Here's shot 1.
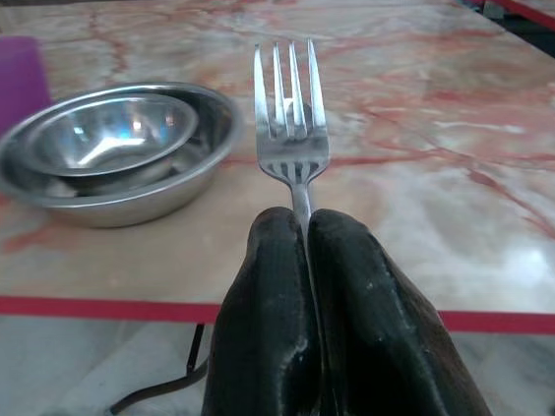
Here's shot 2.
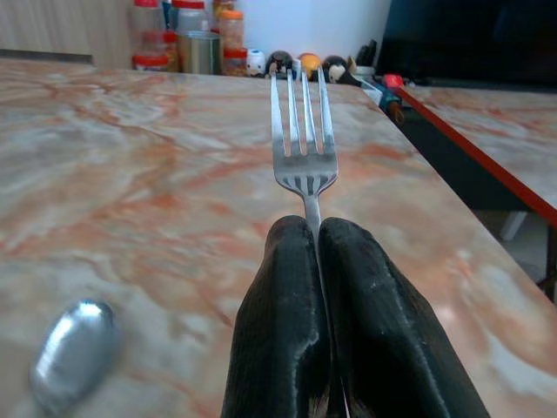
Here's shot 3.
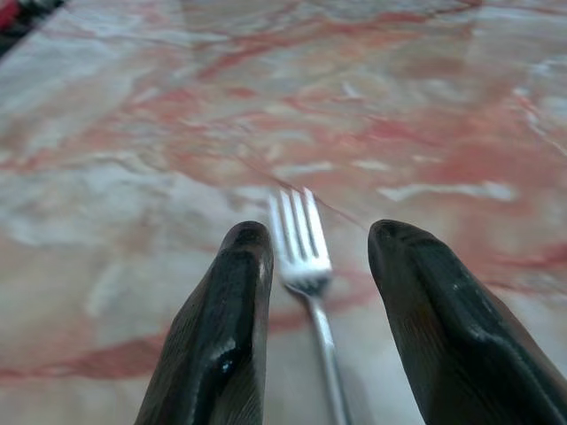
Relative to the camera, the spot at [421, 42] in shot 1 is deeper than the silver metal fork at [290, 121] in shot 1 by 0.39 metres.
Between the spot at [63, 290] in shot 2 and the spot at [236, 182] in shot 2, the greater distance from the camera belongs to the spot at [236, 182] in shot 2.
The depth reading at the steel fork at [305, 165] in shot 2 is 0.13 metres.
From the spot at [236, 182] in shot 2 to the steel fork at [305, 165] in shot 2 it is 0.23 metres.
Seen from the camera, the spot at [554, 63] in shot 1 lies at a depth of 0.46 metres.
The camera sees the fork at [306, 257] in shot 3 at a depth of 0.16 metres.
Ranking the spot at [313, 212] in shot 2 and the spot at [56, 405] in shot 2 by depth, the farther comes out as the spot at [56, 405] in shot 2.
